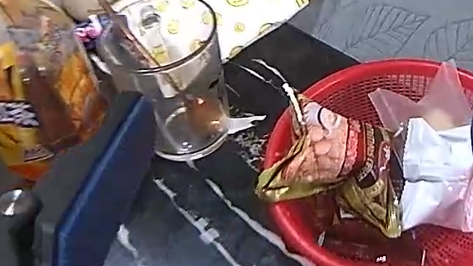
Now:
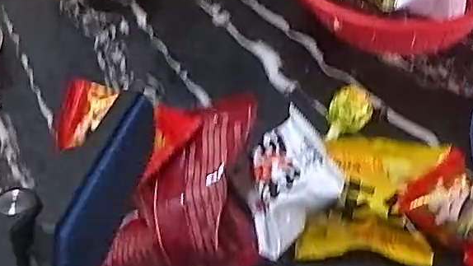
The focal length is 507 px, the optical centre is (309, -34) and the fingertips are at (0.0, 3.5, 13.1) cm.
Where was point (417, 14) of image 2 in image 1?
[426, 230]
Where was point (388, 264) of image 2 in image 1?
out of view
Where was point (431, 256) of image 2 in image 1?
out of view
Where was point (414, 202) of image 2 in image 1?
out of view
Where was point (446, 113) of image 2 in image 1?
out of view
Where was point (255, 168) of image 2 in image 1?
out of view
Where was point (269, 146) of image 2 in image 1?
out of view
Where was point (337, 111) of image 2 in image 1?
out of view
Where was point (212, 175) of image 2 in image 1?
out of view
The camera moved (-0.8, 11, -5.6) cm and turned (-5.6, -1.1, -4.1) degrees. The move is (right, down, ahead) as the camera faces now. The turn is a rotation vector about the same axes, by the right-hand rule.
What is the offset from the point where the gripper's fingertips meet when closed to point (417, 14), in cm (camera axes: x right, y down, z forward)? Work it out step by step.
Same point in image 1: (426, 230)
Lens distortion: too large to triangulate
Depth ≈ 36.6 cm
Right of the camera ≈ 8.0 cm
Down from the camera ≈ 3.5 cm
From the fingertips = (right, down, depth) - fingertips = (8.0, 3.5, 36.6) - (0.0, 3.5, 13.1) = (8.0, 0.0, 23.5) cm
Would the fingertips close on that exact spot? no
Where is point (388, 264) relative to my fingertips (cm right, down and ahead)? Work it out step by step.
Same point in image 1: out of view, so can't triangulate
Depth ≈ 23.4 cm
Right of the camera ≈ 4.2 cm
Down from the camera ≈ 15.9 cm
From the fingertips = (right, down, depth) - fingertips = (4.2, 15.9, 23.4) - (0.0, 3.5, 13.1) = (4.2, 12.4, 10.3) cm
Would the fingertips close on that exact spot? no
